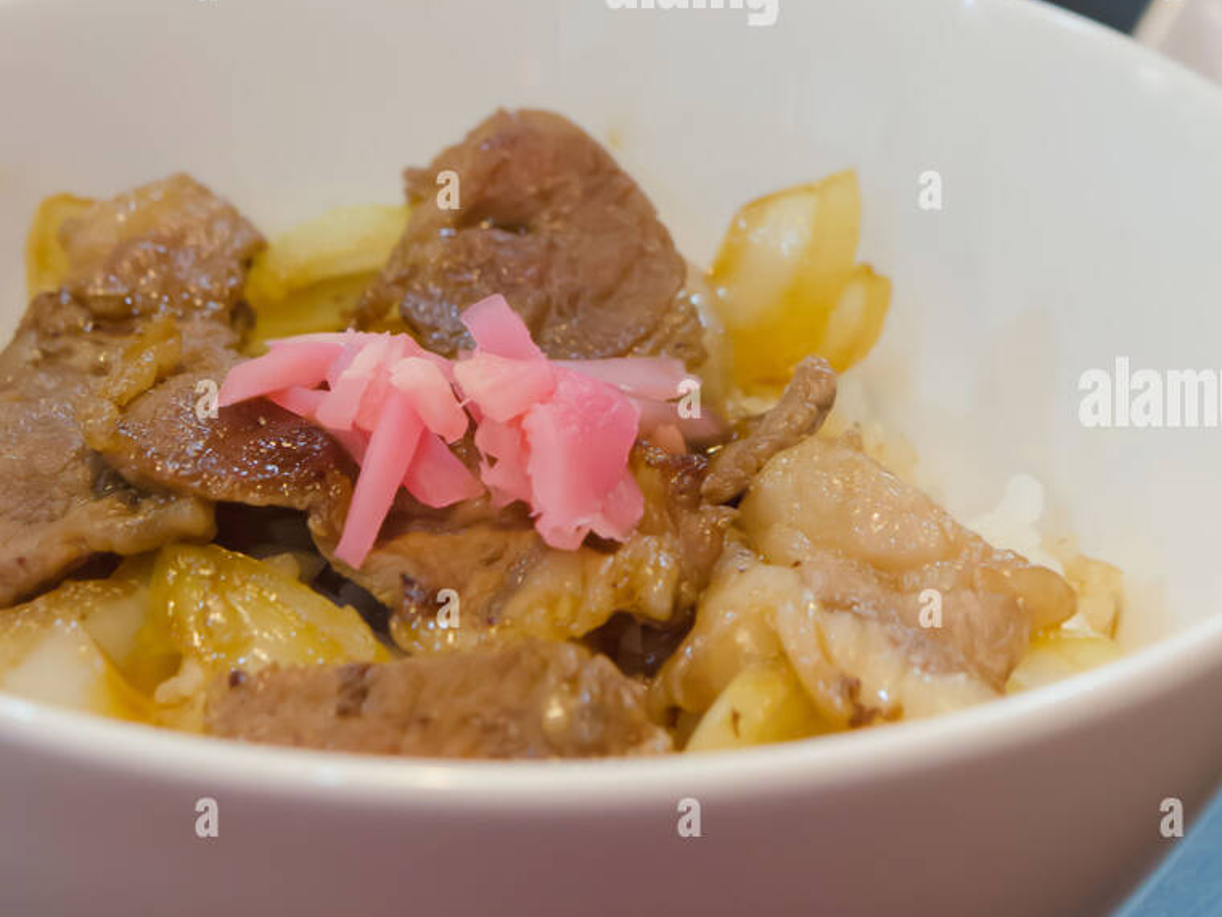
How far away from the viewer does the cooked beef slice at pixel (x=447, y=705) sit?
It's 35.6 cm away.
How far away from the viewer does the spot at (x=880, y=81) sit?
It's 46.3 cm away.
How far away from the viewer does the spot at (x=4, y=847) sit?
It's 33.5 cm away.
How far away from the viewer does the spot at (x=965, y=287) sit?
It's 45.1 cm away.
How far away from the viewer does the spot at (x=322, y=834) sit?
It's 32.0 cm away.
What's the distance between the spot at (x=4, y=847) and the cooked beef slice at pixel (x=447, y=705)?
About 4.8 cm.
